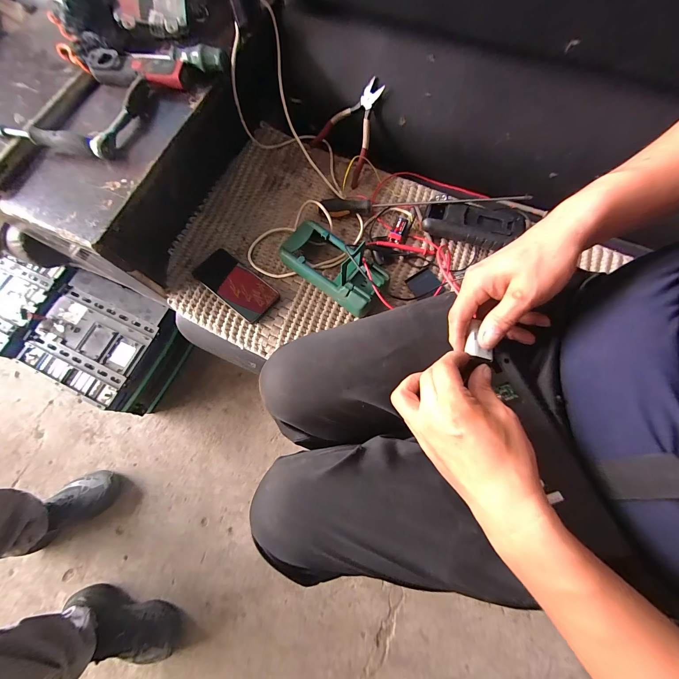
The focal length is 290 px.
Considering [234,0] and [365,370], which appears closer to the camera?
[365,370]

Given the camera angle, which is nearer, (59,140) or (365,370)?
(365,370)

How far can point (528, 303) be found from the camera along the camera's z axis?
26.9 centimetres

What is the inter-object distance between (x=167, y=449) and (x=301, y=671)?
2.084 ft

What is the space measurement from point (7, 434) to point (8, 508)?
0.33m

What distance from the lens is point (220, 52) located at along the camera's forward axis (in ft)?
1.52

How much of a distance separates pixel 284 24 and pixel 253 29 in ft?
0.23

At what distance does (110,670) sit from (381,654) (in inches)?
25.96

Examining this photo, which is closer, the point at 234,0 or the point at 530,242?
the point at 530,242

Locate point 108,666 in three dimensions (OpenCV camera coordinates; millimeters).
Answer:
(-566, 800, 711)

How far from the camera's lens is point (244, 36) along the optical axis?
1.723 ft

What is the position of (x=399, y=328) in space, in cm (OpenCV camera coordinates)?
(7.4, -1.4, 35.7)

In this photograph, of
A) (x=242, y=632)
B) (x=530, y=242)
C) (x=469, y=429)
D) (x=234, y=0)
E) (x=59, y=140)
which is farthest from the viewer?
(x=242, y=632)

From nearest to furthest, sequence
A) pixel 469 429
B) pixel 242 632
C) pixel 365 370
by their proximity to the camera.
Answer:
pixel 469 429 → pixel 365 370 → pixel 242 632

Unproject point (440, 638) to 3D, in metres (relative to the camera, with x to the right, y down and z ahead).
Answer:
(0.250, 0.746, 0.724)

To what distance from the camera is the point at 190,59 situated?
1.564 ft

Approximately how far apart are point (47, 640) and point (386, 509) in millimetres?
759

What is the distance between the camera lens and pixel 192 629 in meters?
0.70

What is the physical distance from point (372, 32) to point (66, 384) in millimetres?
999

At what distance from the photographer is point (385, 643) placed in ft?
2.34

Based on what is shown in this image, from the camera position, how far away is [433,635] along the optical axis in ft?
2.39

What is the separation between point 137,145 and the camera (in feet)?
1.52

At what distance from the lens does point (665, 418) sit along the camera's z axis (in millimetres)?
227
